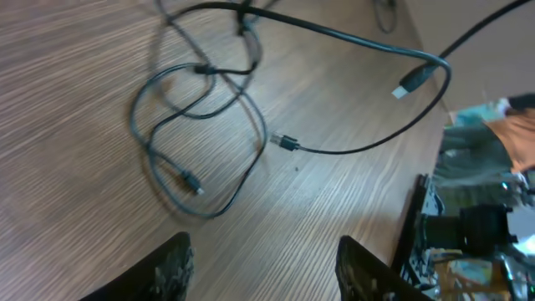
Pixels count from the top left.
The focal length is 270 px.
Determine whether the small plug at pixel (x=285, y=141) is positioned to the right of the gripper in the frame.
Answer:
Yep.
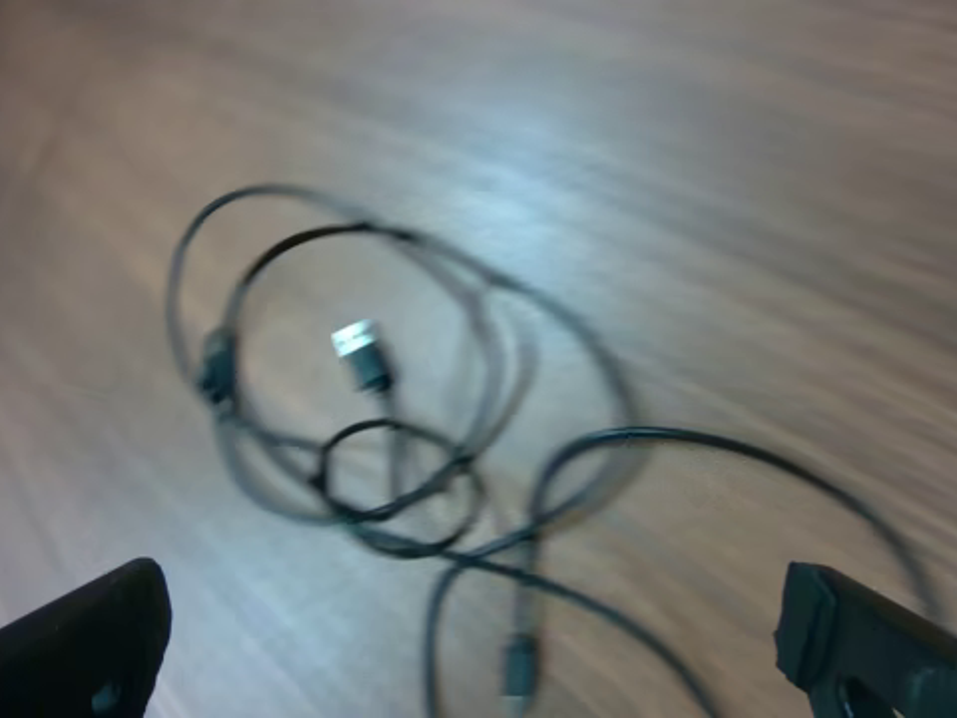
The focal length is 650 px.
Determine whether the small plug at pixel (x=359, y=348) is positioned to the right of the gripper in the frame.
Answer:
Nope.
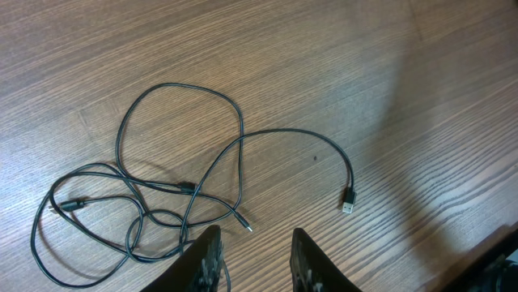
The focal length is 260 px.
Determine whether the small plug at pixel (x=350, y=195) is positioned to the right of the gripper in the frame.
Answer:
Yep.
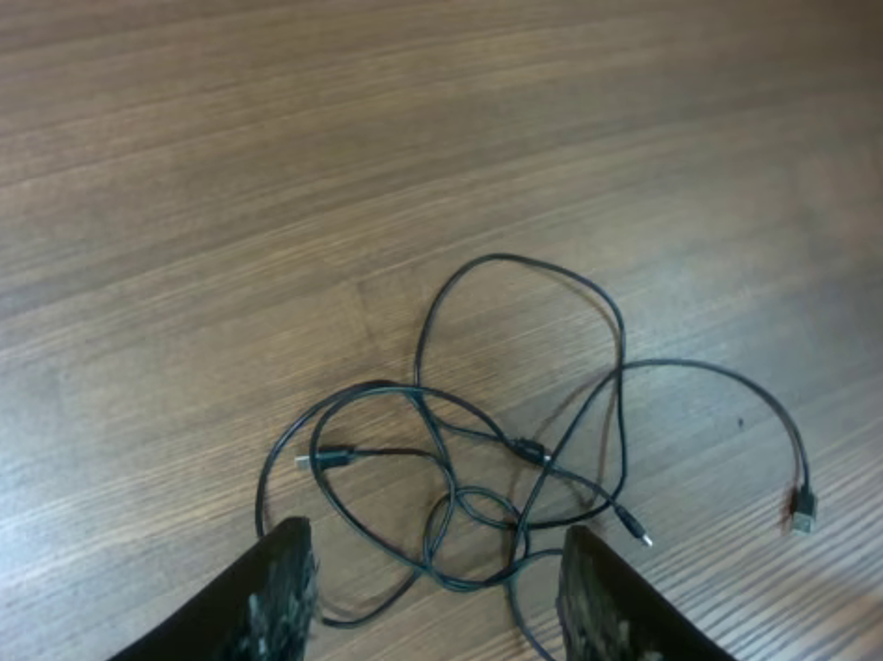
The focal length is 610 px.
Determine whether the small plug at pixel (x=626, y=518) is positioned to the right of the gripper in the frame.
Answer:
Yep.
